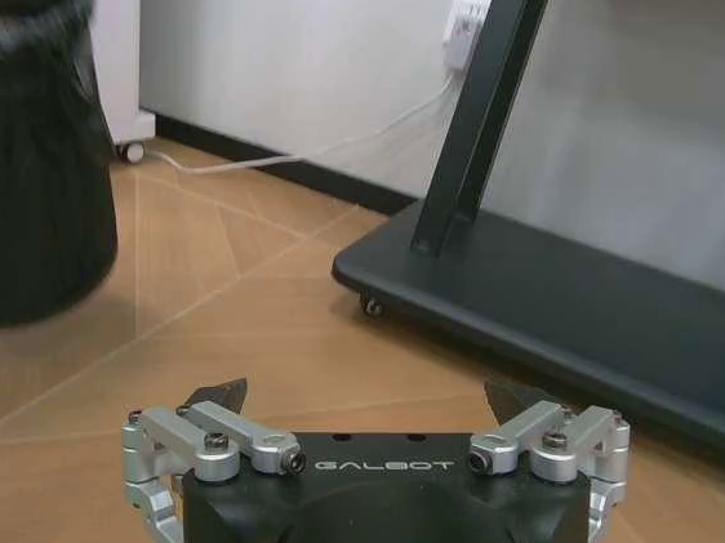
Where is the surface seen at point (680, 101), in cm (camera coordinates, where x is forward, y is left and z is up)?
(82.2, -50.8, 27.3)

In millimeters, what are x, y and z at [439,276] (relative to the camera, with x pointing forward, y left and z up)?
(677, -102, -7)

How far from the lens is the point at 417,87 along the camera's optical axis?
97.3 cm

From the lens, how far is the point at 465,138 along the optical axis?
26.95 inches

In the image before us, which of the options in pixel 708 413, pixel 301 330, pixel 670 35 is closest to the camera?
pixel 708 413

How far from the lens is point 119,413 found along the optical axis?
46.8 cm

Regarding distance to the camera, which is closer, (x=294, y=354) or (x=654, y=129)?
(x=294, y=354)

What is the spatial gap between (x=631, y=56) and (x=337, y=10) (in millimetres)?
533

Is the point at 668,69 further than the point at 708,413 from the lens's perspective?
Yes

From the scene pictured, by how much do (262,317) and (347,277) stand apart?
0.12 m

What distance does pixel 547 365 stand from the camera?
1.883 ft

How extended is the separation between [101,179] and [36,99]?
0.09 metres

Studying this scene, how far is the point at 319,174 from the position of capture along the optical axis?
110.9 cm

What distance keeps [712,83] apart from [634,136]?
0.409ft

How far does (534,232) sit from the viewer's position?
91.7 cm

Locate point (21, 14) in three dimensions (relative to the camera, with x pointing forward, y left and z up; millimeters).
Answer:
(423, 296, 223)

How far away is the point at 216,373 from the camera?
54.6cm

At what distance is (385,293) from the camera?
2.073ft

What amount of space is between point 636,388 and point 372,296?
31.1cm

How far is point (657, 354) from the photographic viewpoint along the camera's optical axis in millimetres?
612

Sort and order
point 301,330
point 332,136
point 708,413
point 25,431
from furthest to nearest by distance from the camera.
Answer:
point 332,136, point 301,330, point 708,413, point 25,431

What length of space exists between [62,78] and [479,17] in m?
0.72

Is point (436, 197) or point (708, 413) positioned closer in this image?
point (708, 413)
